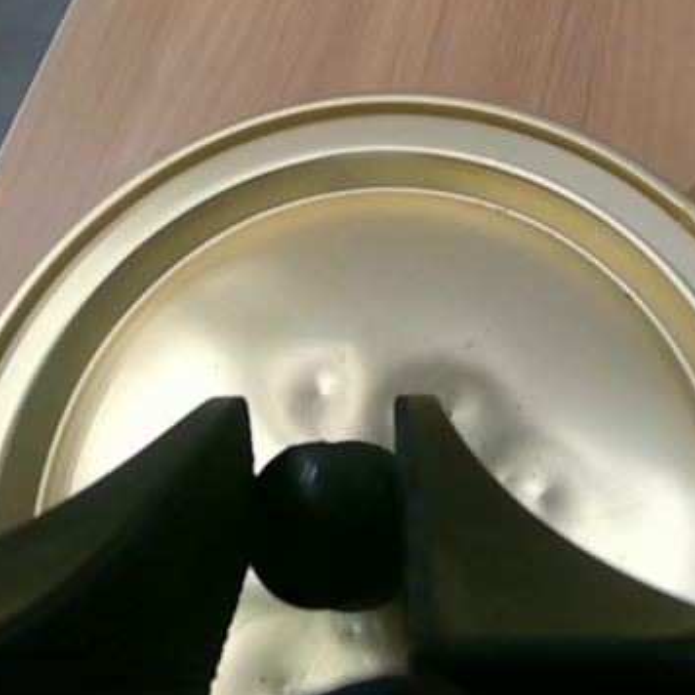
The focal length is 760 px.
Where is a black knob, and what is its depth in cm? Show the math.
Location: (328, 528)
Edge pixels: (326, 444), (326, 610)
Size in pixels = 610 - 444 = 166 px
True size ≈ 2.5 cm
Depth = focal length × true size / size in pixels = 760 × 2.5 / 166 = 11.4 cm
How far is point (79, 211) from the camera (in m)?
0.278
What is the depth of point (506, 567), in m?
0.066
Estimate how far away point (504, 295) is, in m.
0.149
